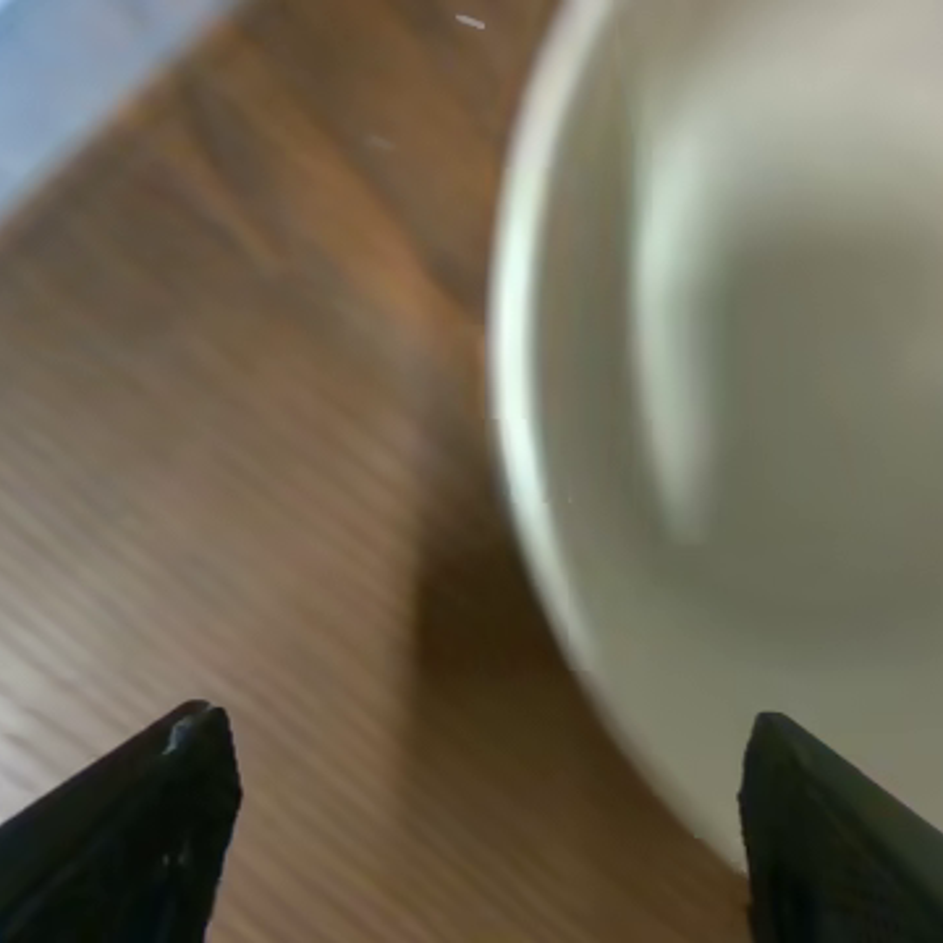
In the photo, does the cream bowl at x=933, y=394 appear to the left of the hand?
no
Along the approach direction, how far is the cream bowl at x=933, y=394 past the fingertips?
Roughly 4.0 in ahead of the tips.
